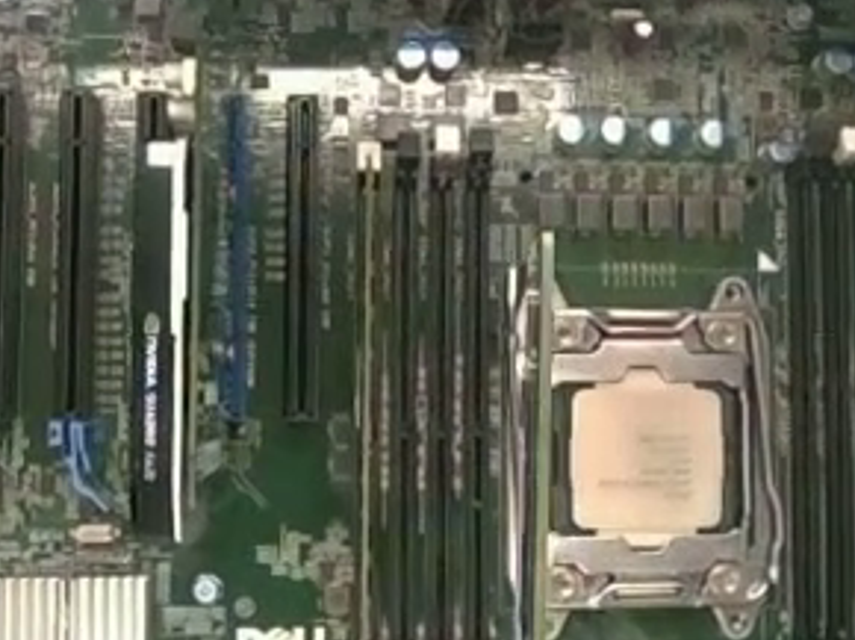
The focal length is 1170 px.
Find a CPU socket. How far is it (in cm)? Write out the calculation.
Pixel: (664, 505)
Endpoints: (663, 311), (663, 606)
Apparent size = 606 - 311 = 295 px
Physical size ≈ 8.2 cm
Depth = focal length * physical size / apparent size = 1170 * 8.2 / 295 = 32.5 cm
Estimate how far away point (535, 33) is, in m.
0.326
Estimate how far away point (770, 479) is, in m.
0.329
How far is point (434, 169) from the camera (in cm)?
32.6
